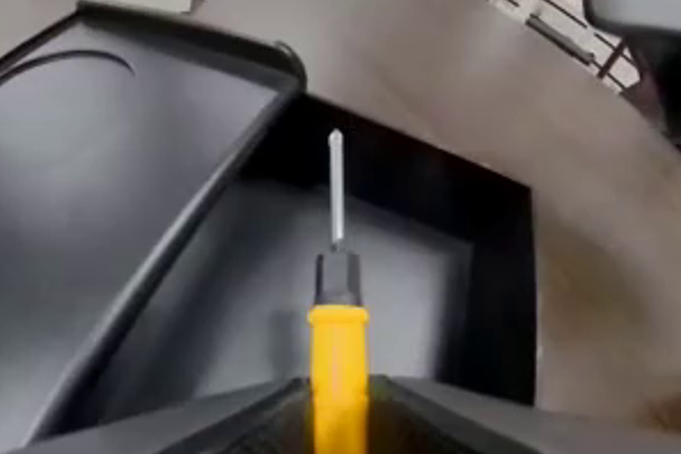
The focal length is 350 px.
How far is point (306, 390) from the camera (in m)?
0.10
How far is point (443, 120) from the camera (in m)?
0.27
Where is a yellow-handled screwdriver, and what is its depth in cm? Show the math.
Position in the image: (335, 420)
Opposite edges: (310, 371), (368, 371)
Span in the image = 368 - 310 = 58 px
True span: about 1.8 cm
Distance = focal length * true span / span in the image = 350 * 1.8 / 58 = 10.9 cm
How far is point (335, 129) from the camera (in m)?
0.16
